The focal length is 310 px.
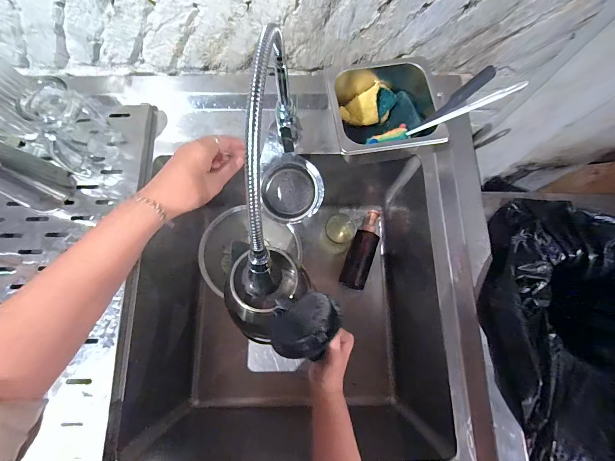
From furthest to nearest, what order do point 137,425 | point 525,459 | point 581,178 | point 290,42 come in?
point 581,178 → point 290,42 → point 137,425 → point 525,459

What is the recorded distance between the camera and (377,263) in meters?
0.796

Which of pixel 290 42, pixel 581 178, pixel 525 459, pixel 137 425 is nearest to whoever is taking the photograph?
pixel 525 459

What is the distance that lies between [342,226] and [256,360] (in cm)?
39.4

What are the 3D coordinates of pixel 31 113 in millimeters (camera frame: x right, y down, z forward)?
(-385, -162, 430)

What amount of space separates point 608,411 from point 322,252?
58.8 cm

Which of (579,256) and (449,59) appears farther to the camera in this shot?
(449,59)

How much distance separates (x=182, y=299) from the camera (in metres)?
0.685

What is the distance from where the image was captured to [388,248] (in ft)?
2.586

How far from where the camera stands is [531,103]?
2.177 feet

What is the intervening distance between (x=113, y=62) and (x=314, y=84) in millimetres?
399

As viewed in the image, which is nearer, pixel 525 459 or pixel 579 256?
pixel 525 459

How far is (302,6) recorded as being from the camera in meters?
0.499

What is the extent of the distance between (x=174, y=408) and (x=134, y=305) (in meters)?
0.287

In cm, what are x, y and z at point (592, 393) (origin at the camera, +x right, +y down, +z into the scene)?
(42.1, 24.1, 45.6)

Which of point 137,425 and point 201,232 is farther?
point 201,232

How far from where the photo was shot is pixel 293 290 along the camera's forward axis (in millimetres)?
439

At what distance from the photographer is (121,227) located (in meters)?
0.297

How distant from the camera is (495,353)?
1.496ft

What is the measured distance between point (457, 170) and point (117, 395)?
652 millimetres

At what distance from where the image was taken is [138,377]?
0.510 metres

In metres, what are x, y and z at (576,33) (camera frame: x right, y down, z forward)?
(0.466, -0.341, 0.535)

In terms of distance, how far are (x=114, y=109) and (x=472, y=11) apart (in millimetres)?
645
